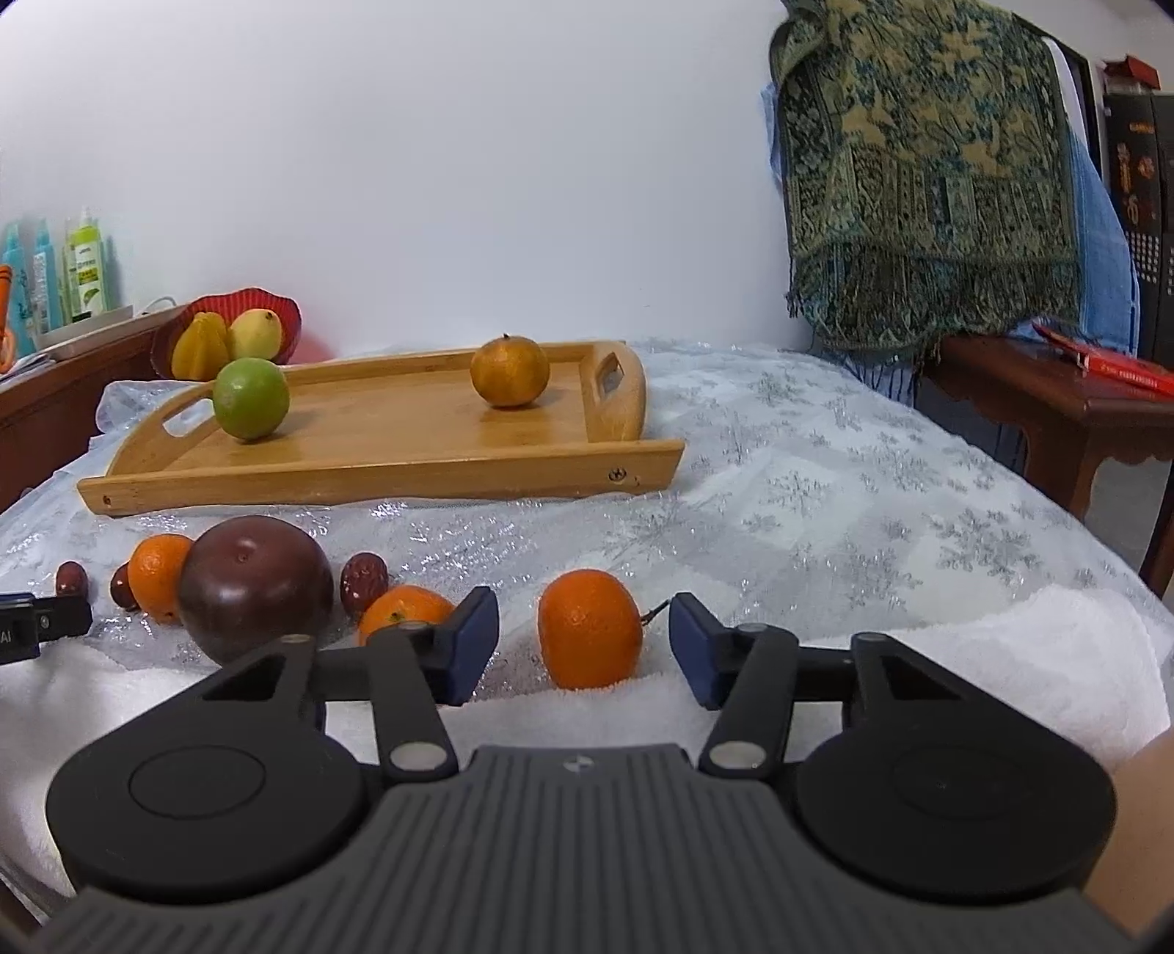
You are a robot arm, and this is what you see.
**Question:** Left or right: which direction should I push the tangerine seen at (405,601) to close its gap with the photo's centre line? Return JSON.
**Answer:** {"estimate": "right"}

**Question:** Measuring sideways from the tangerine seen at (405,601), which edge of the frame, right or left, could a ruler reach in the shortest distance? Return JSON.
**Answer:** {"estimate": "left"}

